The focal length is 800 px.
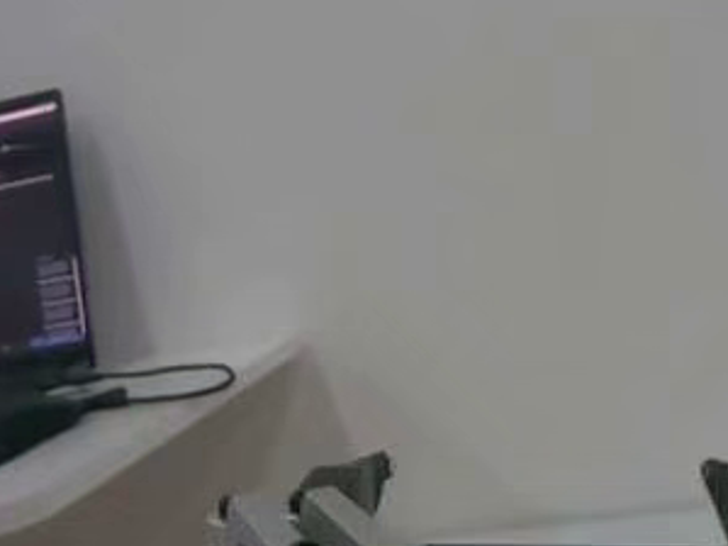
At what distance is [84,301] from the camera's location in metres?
0.762

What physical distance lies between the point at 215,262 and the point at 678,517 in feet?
1.520

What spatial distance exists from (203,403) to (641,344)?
0.347 meters

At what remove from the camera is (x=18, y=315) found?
78.2 centimetres

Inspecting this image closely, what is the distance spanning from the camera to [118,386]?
66.3 cm

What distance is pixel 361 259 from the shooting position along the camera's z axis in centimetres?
71.6

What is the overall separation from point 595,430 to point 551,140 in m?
0.250

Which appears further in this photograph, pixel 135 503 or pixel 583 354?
pixel 135 503

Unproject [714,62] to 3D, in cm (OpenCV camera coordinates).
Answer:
(27.6, -16.7, 59.5)

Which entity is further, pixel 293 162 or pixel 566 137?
pixel 293 162

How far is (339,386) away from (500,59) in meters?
0.320

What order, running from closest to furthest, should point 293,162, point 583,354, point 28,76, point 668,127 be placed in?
1. point 668,127
2. point 583,354
3. point 293,162
4. point 28,76

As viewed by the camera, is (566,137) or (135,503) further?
(135,503)

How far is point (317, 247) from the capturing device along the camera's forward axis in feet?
2.386

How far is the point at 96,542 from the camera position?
2.769ft

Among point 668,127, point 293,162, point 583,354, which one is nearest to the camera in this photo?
point 668,127

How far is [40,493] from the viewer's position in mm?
445

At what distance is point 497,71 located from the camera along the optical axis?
0.653m

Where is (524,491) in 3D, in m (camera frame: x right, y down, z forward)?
(0.143, 0.193, 0.698)

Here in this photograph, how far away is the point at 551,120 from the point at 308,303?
0.269 metres

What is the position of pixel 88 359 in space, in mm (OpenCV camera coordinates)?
(-236, 76, 759)

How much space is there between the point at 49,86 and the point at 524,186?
44.4 centimetres

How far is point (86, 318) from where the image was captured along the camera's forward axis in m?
0.762
